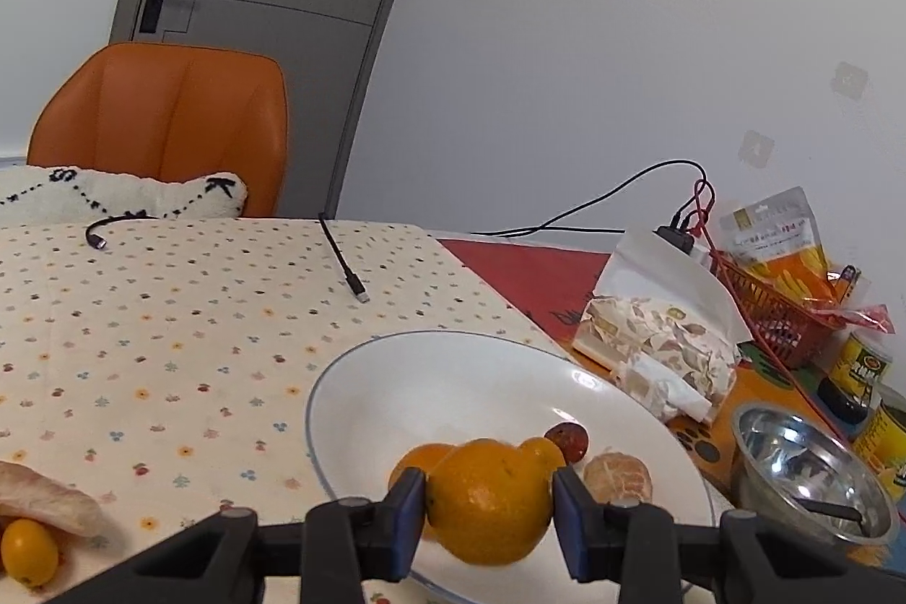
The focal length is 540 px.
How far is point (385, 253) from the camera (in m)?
0.52
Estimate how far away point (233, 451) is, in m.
0.24
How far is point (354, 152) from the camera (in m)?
1.74
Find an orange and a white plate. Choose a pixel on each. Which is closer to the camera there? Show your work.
Orange: pixel (489, 503), depth ~ 13.5 cm
White plate: pixel (389, 395), depth ~ 28.8 cm
Depths: 13.5 < 28.8
Answer: orange
